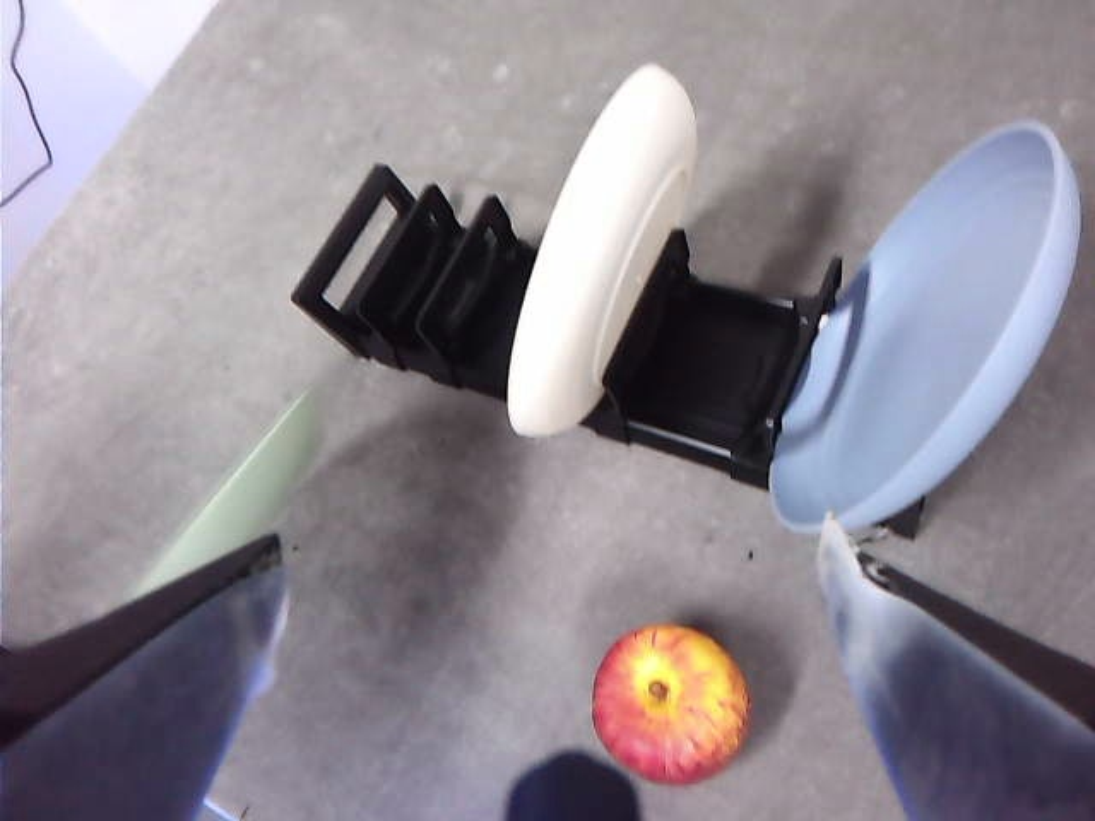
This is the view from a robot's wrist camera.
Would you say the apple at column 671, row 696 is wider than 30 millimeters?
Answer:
Yes.
